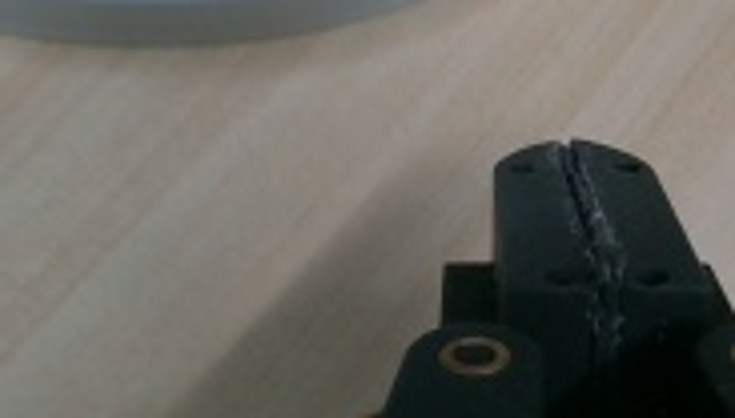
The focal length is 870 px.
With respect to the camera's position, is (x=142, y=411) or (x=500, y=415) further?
(x=142, y=411)

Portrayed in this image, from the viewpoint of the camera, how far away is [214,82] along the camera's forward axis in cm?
13.4

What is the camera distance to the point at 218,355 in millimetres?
121

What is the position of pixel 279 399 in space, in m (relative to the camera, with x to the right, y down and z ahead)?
(-0.011, 0.025, 0.120)

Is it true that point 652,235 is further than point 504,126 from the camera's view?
No

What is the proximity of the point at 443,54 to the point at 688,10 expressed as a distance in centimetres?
4.7

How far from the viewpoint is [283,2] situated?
0.13 m

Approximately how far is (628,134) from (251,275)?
6.4cm

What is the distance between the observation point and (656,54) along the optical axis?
0.14 m

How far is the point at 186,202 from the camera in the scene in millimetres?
128

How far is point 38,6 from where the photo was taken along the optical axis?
0.13m

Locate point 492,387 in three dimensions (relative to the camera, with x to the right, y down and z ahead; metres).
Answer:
(0.010, 0.014, 0.068)

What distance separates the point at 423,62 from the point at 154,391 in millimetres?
63

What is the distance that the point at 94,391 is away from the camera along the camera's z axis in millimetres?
118

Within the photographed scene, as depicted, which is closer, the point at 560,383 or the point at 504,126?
the point at 560,383

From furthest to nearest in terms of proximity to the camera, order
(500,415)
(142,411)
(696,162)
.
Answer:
(696,162), (142,411), (500,415)

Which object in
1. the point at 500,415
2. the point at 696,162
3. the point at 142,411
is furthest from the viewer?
the point at 696,162

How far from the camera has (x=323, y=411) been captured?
0.12 m

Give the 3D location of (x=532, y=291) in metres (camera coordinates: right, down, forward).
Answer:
(0.015, 0.007, 0.076)

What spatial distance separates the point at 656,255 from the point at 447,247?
0.05 meters

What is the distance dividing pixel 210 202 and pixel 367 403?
36 millimetres

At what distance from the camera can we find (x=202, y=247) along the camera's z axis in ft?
0.41
